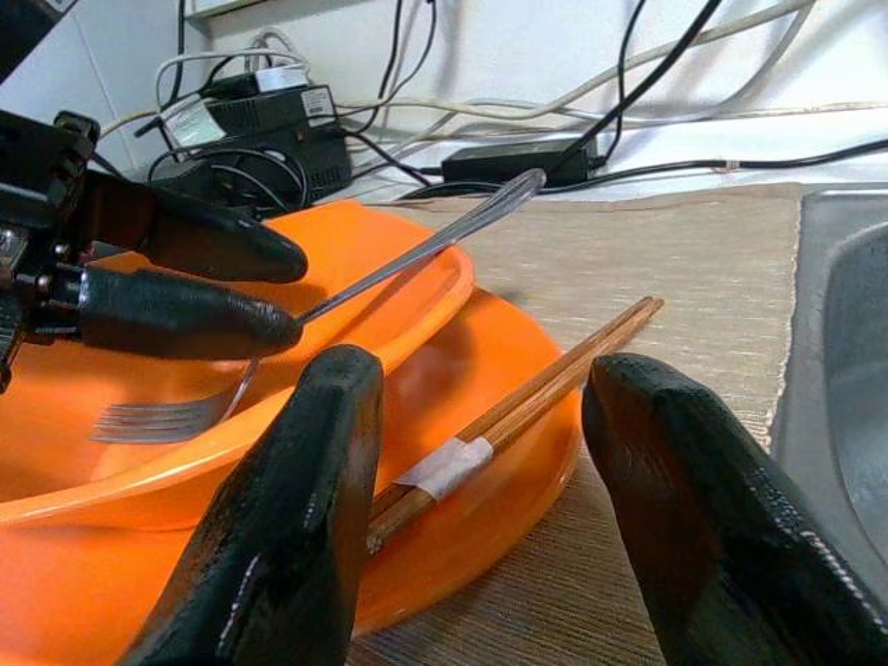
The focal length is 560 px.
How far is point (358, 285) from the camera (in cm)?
21.2
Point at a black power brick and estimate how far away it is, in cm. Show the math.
Position in the image: (486, 163)
Edges: (443, 162), (602, 162)
Size in pixels = 602 − 443 = 159 px
Actual size ≈ 14.1 cm
Depth = focal length × actual size ÷ size in pixels = 560 × 14.1 ÷ 159 = 49.7 cm
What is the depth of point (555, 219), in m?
0.39
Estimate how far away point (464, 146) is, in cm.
54.9
